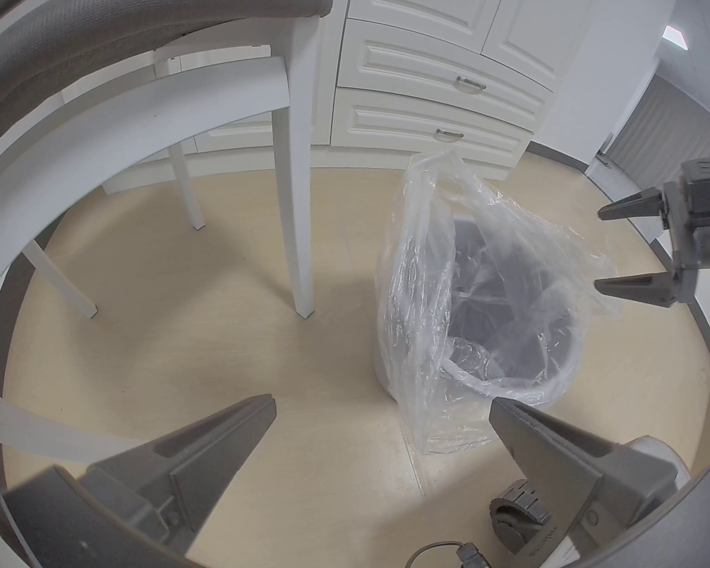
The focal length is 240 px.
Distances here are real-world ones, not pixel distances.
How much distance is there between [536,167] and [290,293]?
1.637 metres

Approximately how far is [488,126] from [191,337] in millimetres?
1044

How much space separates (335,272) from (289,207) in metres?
0.273

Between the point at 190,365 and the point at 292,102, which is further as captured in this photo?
the point at 190,365

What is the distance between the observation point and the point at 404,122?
25.22 inches

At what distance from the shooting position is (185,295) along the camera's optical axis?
43.0cm

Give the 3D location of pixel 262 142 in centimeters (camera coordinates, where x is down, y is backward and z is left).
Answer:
(-41.2, -61.7, 27.9)

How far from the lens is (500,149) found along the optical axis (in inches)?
29.57

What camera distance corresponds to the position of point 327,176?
0.720 meters

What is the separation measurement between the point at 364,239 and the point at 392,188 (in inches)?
10.51

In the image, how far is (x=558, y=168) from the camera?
130.7 cm

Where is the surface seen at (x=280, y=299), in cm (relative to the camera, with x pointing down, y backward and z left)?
(3.0, -45.4, 14.4)

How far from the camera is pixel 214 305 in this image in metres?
0.428

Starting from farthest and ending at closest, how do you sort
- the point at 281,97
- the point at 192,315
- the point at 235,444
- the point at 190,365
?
1. the point at 192,315
2. the point at 190,365
3. the point at 281,97
4. the point at 235,444

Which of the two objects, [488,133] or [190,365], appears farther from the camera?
[488,133]

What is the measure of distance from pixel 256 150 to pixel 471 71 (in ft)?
2.253

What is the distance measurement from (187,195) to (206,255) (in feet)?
0.462

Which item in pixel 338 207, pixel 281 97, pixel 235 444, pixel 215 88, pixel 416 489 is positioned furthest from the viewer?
pixel 338 207

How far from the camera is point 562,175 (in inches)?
48.50

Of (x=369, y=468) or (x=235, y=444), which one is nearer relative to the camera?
(x=235, y=444)

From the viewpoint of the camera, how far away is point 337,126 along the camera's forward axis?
0.626 m

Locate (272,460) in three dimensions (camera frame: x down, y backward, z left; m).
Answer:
(0.259, -0.296, 0.127)

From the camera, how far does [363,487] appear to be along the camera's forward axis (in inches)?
11.10
